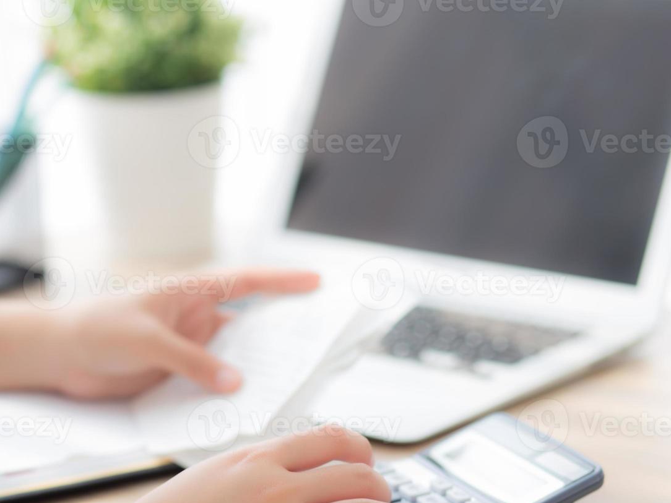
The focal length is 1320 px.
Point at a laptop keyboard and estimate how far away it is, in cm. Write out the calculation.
Location: (467, 338)
Endpoints: (385, 336), (575, 335)
Size in pixels = √((575 - 385)² + (336 - 335)²) = 190 px
True size ≈ 11.5 cm
Depth = focal length × true size / size in pixels = 1320 × 11.5 / 190 = 79.9 cm
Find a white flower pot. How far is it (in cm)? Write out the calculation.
Location: (151, 171)
Endpoints: (135, 94), (170, 262)
Size in pixels = √((170 - 135)² + (262 - 94)²) = 172 px
True size ≈ 12.8 cm
Depth = focal length × true size / size in pixels = 1320 × 12.8 / 172 = 98.2 cm
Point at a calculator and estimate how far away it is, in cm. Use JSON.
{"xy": [480, 492], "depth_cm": 61.9}
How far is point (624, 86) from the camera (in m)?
0.799
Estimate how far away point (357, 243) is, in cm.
88.8
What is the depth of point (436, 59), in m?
0.875
